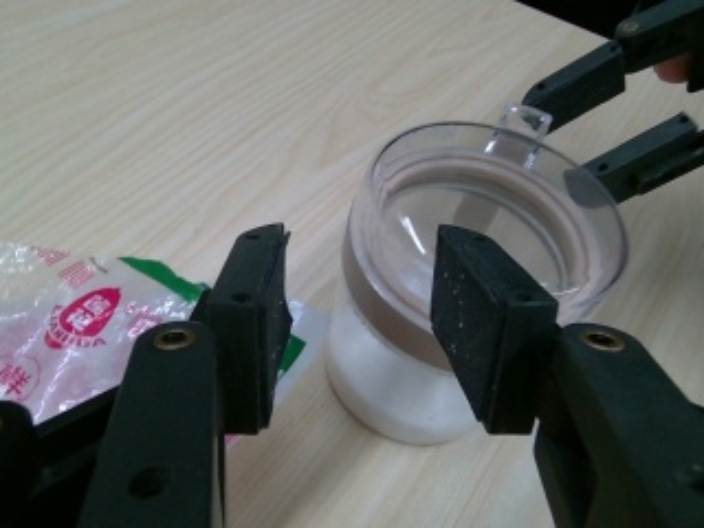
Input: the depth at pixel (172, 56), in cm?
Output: It's roughly 34.0 centimeters from the lens.
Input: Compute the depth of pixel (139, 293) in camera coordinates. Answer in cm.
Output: Roughly 17.1 centimeters.
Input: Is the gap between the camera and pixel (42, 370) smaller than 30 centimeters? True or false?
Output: true
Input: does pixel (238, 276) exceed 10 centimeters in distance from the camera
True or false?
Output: false
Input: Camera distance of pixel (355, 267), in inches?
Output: About 5.7 inches from the camera.
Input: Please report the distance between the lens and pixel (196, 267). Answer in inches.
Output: Its depth is about 9.3 inches.
